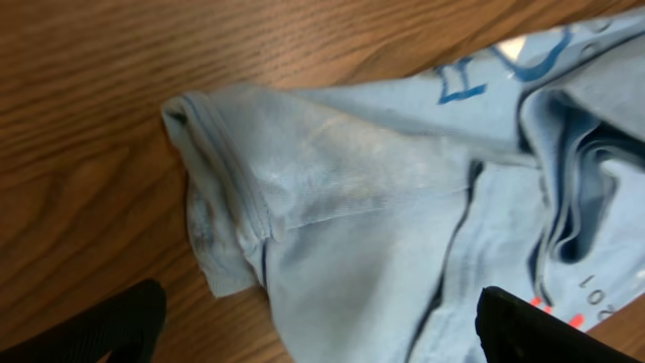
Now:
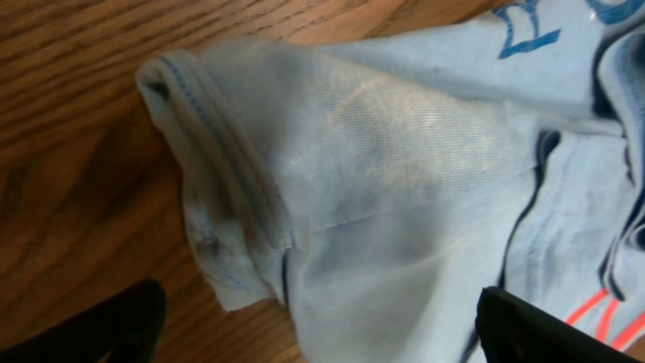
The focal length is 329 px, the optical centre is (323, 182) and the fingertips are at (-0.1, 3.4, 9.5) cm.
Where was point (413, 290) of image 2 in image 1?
[365, 280]
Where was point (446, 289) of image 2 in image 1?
[394, 282]
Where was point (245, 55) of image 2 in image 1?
[243, 97]
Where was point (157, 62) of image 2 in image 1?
[180, 99]
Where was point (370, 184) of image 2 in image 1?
[332, 194]
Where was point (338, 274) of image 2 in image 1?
[306, 263]
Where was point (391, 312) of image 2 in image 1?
[347, 298]
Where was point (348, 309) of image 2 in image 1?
[314, 292]
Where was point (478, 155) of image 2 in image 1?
[414, 176]
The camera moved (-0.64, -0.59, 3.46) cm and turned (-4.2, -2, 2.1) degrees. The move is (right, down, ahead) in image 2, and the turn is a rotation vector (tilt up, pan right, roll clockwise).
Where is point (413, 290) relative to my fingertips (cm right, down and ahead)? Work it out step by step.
In image 1: (365, 280)
Lens distortion: small
Corrected for the turn = (365, 280) rotated by (4.2, 2, -2.1) degrees = (379, 253)
Parallax in y = 253 − 290 = -37 px
Pixels from centre = 253 − 182 = 71 px
Depth = (focal length × move down − pixels from centre × move ahead) / parallax = (329 × (-0.59) − 71 × 3.46) / (-37) = (-194.11 − 245.66) / (-37) = -439.77 / (-37) = 11.9 cm
Right of the camera = (x − centre x) × depth / focal length = (413 − 323) × 11.9 / 329 = 3.3 cm
Down from the camera = (y − centre y) × depth / focal length = (290 − 182) × 11.9 / 329 = 3.9 cm
Offset = (right, down, depth) − fingertips = (3.3, 3.9, 11.9) − (-0.1, 3.4, 9.5) = (3.4, 0.5, 2.4) cm
Between the fingers? no
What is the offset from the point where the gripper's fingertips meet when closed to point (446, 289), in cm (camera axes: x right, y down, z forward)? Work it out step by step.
In image 1: (394, 282)
Lens distortion: small
Corrected for the turn = (394, 282) rotated by (4.2, 2, -2.1) degrees = (408, 254)
Parallax in x = 408 − 446 = -38 px
Pixels from centre = 408 − 323 = 85 px
Depth = (focal length × move right − pixels from centre × move ahead) / parallax = (329 × (-0.64) − 85 × 3.46) / (-38) = (-210.56 − 294.1) / (-38) = -504.66 / (-38) = 13.3 cm
Right of the camera = (x − centre x) × depth / focal length = (446 − 323) × 13.3 / 329 = 5.0 cm
Down from the camera = (y − centre y) × depth / focal length = (289 − 182) × 13.3 / 329 = 4.3 cm
Offset = (right, down, depth) − fingertips = (5.0, 4.3, 13.3) − (-0.1, 3.4, 9.5) = (5.1, 0.9, 3.8) cm
Between the fingers? no
